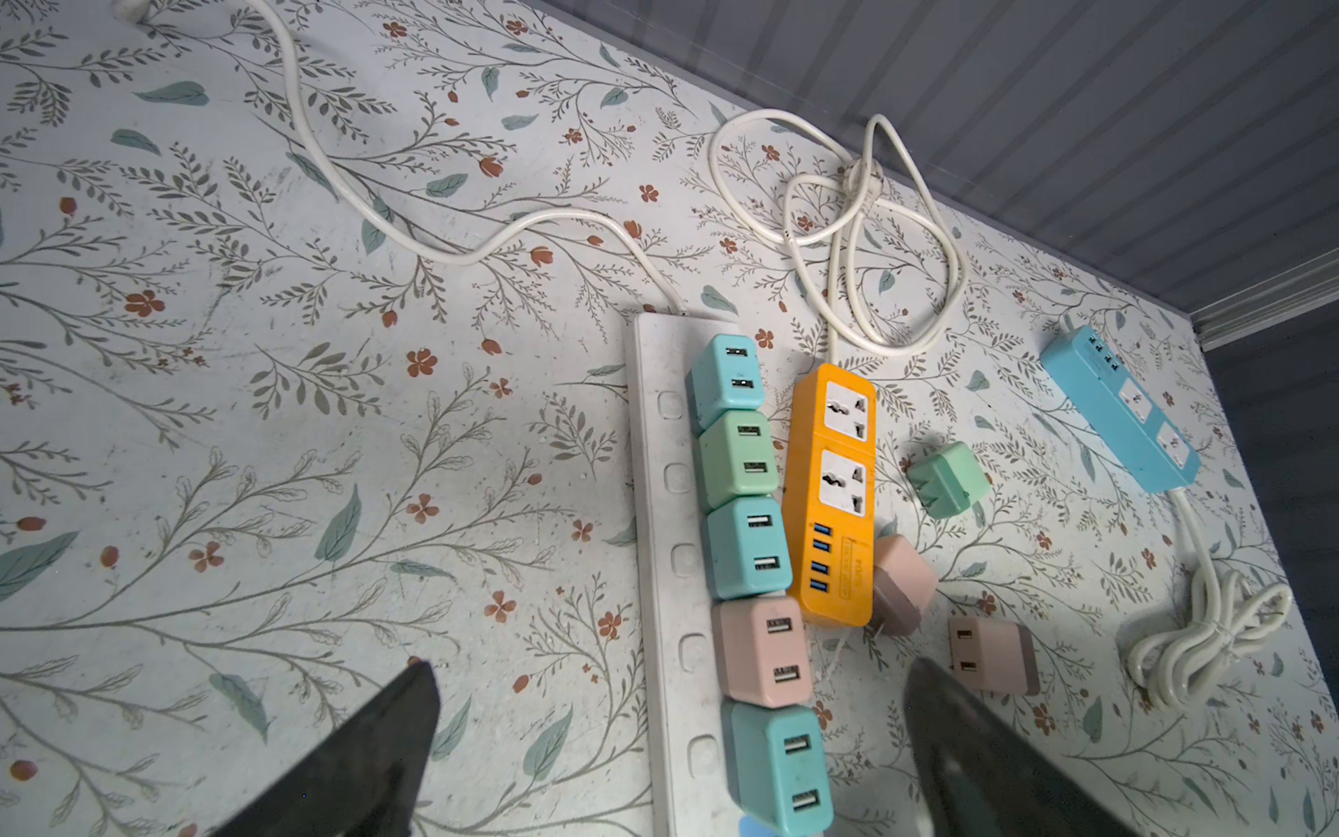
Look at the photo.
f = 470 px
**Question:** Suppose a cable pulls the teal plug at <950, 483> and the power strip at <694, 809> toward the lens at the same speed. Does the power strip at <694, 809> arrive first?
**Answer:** yes

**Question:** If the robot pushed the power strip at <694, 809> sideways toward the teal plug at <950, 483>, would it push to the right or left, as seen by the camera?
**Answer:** right

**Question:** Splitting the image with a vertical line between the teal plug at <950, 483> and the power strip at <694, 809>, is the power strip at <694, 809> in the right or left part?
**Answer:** left

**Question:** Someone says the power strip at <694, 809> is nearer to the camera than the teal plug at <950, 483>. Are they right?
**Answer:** yes

